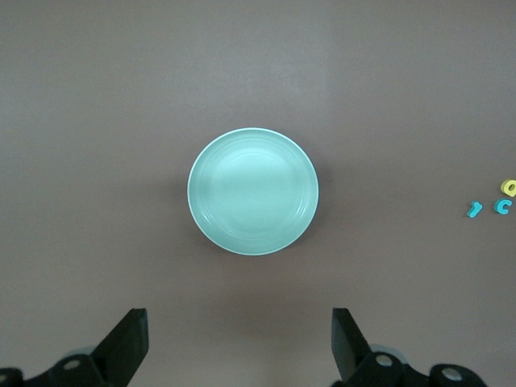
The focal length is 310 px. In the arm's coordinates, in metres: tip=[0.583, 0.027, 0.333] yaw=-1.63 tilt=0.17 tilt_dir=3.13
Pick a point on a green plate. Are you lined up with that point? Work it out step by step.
Green plate: pixel (253, 187)
Spot straight below the gripper: (252, 181)
Offset right in the image ~ 0.003 m
Offset up in the image ~ -0.010 m
Image right, in the arm's axes = (cos(yaw), sin(yaw)) = (cos(-1.63), sin(-1.63)) = (-0.059, -0.998)
Image up, in the arm's axes = (-sin(yaw), cos(yaw)) = (0.998, -0.059)
Move = offset right * image right + offset up * image up = 0.003 * (-0.059, -0.998) + (-0.010) * (0.998, -0.059) = (-0.010, -0.002) m
New position = tip + move = (0.583, 0.027) + (-0.010, -0.002) = (0.573, 0.025) m
Length of the move = sqrt((-0.010)**2 + (-0.002)**2) = 0.010 m
Lined up (within 0.02 m)? 0.010 < 0.02, so yes
